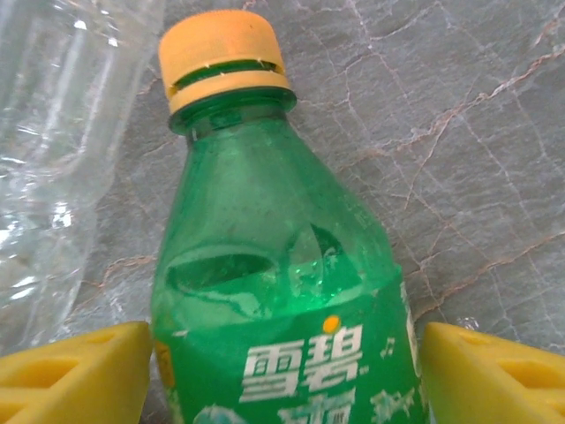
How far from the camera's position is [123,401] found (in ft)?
0.25

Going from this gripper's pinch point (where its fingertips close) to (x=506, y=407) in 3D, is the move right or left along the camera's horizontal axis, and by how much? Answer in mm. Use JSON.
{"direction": "right", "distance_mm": 38}

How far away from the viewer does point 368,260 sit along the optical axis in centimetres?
6.5

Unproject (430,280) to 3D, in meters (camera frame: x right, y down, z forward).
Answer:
(0.046, 0.023, 0.110)

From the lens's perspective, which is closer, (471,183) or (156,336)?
(156,336)

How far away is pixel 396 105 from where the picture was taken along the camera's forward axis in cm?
10.8

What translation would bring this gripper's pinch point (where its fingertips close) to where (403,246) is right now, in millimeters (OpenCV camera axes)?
(37, -23, 17)

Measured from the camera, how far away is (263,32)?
0.08 m

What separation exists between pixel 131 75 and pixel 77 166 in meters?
0.04

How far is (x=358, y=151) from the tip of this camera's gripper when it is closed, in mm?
61

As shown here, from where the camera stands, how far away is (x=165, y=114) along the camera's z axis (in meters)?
0.12

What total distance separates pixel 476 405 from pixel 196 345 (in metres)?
0.06

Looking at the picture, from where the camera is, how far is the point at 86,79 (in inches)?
4.76

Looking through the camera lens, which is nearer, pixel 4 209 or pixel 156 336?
pixel 156 336

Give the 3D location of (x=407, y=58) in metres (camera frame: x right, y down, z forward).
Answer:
(0.038, -0.046, 0.106)

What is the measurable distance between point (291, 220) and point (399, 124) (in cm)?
6.2

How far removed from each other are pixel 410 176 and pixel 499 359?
5.7 centimetres

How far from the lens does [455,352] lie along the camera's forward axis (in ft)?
0.25

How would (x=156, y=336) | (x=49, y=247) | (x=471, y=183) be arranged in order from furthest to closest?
(x=49, y=247) > (x=471, y=183) > (x=156, y=336)

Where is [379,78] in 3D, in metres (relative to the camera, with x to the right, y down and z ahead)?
(0.029, -0.041, 0.108)

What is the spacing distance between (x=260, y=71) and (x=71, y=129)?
86 mm

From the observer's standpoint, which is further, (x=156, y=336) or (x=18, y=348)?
(x=18, y=348)

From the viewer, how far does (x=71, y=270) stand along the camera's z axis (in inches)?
5.01

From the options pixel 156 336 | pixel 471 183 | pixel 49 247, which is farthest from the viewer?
pixel 49 247

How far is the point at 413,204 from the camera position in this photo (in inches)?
4.30

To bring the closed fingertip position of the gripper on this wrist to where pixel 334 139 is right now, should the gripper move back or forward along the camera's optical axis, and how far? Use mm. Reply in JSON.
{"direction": "forward", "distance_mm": 18}
